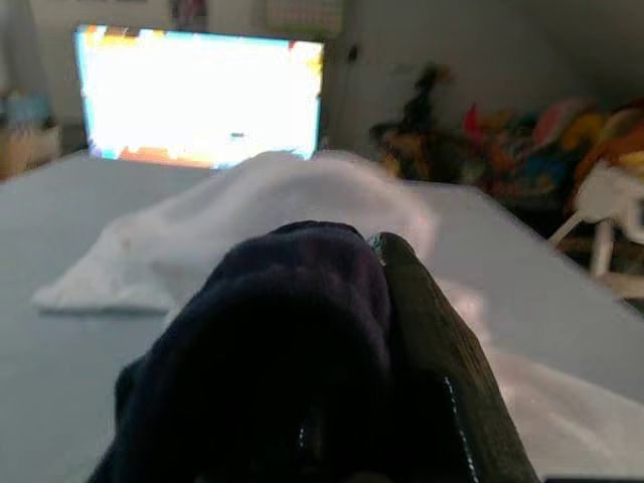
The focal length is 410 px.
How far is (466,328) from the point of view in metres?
0.066

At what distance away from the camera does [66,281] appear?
324 millimetres

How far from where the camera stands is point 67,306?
0.302 meters
